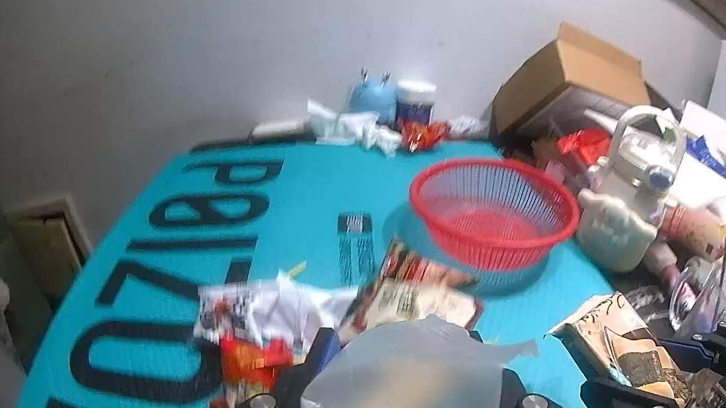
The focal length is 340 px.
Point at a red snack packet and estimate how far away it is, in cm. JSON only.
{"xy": [419, 138], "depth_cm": 54.0}
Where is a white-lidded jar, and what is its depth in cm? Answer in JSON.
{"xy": [413, 95], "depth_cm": 56.3}
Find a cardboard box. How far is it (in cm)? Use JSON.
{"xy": [578, 72], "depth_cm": 43.0}
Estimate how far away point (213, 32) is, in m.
0.47
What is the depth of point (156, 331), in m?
0.24
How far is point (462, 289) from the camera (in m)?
0.28
